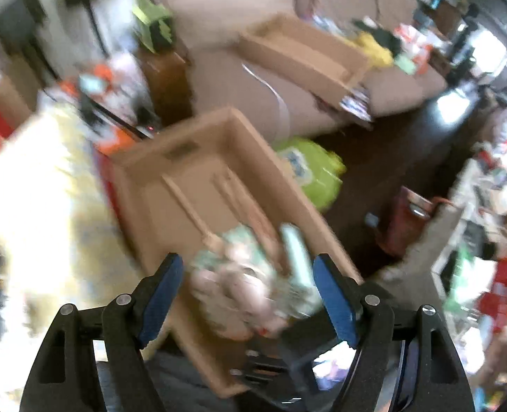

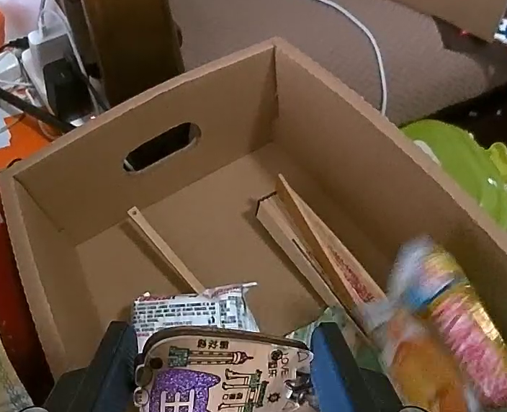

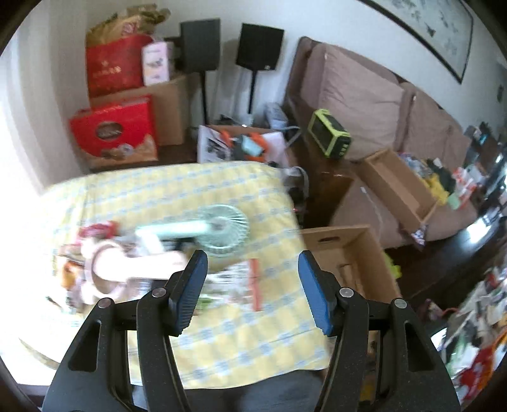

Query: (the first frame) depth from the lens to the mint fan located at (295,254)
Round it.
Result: 13 inches.
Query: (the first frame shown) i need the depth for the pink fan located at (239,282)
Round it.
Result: 12 inches.
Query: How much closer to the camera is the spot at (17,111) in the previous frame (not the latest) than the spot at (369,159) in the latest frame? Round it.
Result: 8 inches.
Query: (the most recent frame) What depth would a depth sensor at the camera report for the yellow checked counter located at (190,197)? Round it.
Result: 13 inches.
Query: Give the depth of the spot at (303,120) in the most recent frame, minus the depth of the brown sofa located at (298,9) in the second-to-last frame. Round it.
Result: 7 inches.
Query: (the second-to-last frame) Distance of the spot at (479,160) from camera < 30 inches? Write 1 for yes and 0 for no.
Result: 1
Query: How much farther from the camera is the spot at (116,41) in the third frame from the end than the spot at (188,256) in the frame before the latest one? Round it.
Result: 10 inches.
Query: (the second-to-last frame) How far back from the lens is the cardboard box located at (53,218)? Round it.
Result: 13 inches.
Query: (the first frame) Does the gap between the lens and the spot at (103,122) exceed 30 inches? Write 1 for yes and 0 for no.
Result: 0
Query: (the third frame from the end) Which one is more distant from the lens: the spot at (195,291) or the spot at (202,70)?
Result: The spot at (202,70).
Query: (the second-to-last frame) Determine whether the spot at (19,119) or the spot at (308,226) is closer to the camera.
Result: The spot at (308,226).
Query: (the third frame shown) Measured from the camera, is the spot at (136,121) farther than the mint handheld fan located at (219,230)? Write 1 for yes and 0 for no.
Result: 1
